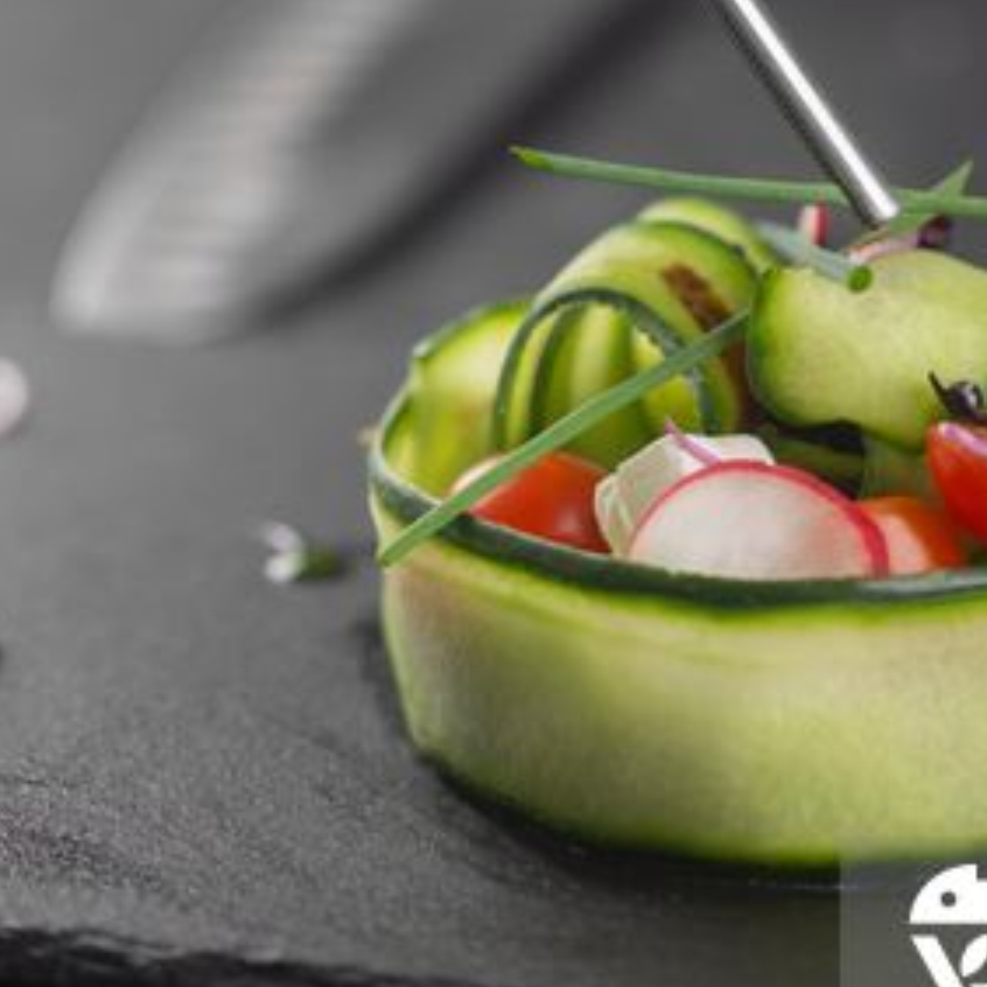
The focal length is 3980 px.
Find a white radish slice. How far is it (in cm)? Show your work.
Location: (757, 526)
Endpoints: (642, 519), (880, 533)
Size in pixels = sqrt((880 - 642)^2 + (533 - 519)^2) = 238 px
Actual size: about 2.6 cm
Depth = focal length * actual size / size in pixels = 3980 * 2.6 / 238 = 43.5 cm
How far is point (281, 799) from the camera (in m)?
0.468
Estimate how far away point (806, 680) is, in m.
0.438
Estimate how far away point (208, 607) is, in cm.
51.7
